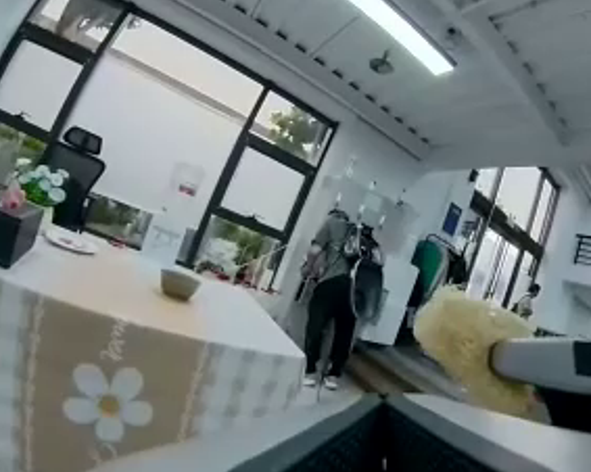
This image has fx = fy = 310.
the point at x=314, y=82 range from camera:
130 in.
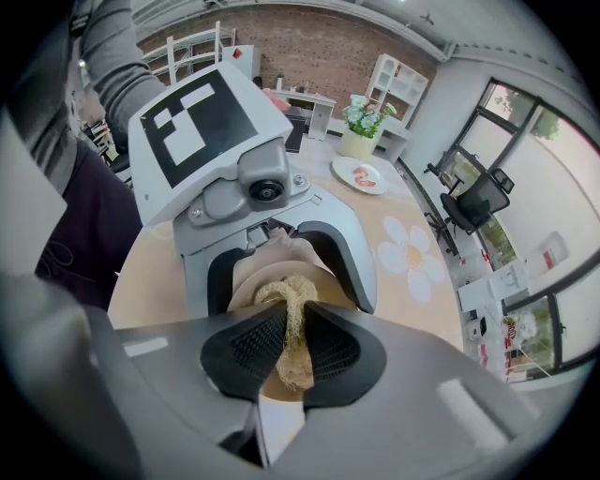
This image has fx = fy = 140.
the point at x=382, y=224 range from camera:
11 in.
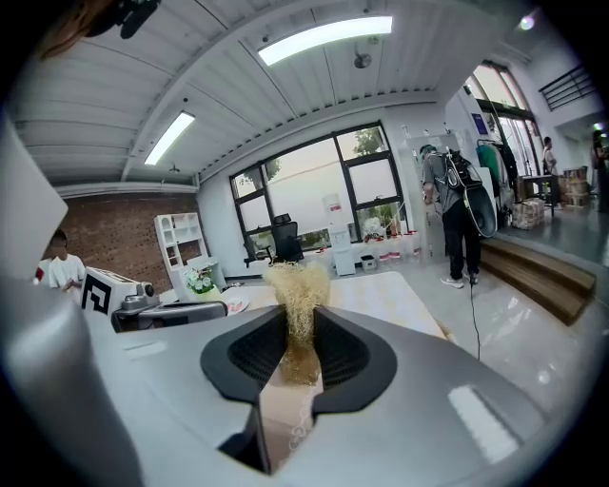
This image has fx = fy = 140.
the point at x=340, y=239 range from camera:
86 in.
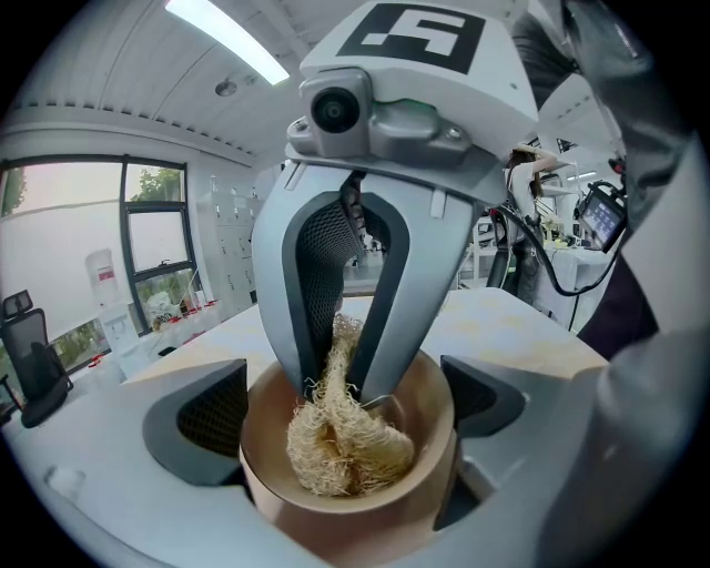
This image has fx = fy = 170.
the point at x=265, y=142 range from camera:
88 in.
